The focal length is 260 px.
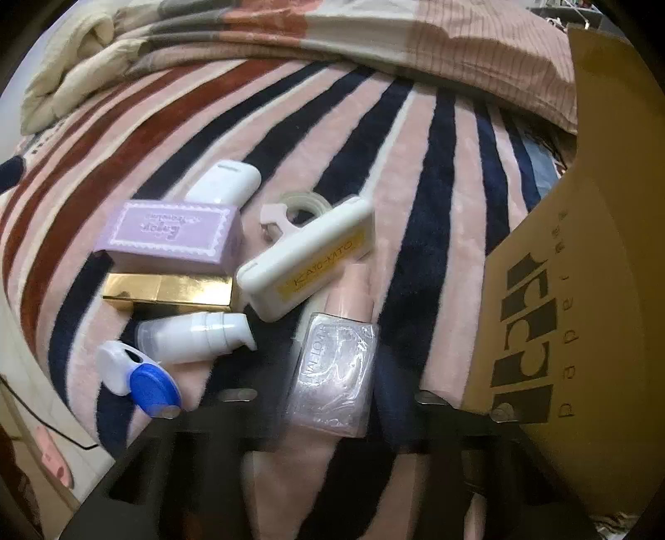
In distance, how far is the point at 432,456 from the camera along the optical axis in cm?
5.4

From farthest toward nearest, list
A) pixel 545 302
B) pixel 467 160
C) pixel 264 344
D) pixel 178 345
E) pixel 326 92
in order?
pixel 326 92 → pixel 467 160 → pixel 264 344 → pixel 178 345 → pixel 545 302

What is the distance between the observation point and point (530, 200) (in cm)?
21.5

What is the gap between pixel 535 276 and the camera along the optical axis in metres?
0.098

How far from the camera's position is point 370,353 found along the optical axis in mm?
108

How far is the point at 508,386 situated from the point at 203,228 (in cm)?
17.1

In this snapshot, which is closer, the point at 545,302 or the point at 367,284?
the point at 545,302

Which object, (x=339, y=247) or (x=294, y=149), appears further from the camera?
(x=294, y=149)

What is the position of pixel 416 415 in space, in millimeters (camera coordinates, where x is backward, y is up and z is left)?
(-73, -43, -28)

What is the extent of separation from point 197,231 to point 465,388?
17.5 cm

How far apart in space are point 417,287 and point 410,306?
0.014m

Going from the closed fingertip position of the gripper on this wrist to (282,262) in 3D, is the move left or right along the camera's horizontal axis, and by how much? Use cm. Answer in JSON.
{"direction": "left", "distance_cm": 2.4}

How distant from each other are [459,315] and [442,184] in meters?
0.118

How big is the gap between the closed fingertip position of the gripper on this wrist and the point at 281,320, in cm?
3.3

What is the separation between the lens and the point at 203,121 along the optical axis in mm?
202

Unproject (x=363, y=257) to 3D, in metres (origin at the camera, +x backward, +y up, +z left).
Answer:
(-0.156, 0.016, -0.020)

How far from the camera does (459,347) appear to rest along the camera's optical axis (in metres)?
0.137

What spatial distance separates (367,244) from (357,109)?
19.4 centimetres

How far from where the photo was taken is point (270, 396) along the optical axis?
8.1 cm

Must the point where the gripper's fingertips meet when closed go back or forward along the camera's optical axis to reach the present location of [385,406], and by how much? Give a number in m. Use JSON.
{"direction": "back", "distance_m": 0.046}

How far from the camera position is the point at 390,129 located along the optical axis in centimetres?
22.4

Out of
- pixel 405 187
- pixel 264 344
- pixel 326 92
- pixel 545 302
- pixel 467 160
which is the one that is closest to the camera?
pixel 545 302

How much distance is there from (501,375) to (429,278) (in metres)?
0.077

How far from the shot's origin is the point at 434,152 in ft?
0.708

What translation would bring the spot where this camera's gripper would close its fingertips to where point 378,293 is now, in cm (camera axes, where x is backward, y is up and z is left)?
(-1.7, 3.1, -2.6)

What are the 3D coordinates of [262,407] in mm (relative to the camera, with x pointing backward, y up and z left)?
(-75, -41, 23)

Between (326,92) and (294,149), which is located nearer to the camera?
(294,149)
